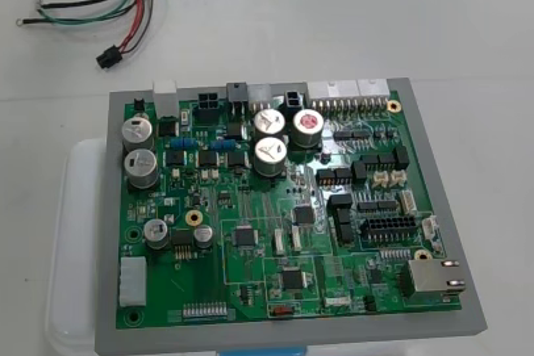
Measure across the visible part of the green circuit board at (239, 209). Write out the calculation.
Real size: about 16.8 cm
Opposite edges: (119, 216), (429, 200)
Size in the image = sqrt((429 - 119)^2 + (216 - 200)^2) = 310 px
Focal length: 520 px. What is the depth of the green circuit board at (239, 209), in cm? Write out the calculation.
Depth = focal length * real size / size in the image = 520 * 16.8 / 310 = 28.2 cm
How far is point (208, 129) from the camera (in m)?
0.310
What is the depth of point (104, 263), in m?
0.268
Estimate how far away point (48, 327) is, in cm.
29.5
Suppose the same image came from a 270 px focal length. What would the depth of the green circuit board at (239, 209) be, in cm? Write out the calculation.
Depth = focal length * real size / size in the image = 270 * 16.8 / 310 = 14.6 cm
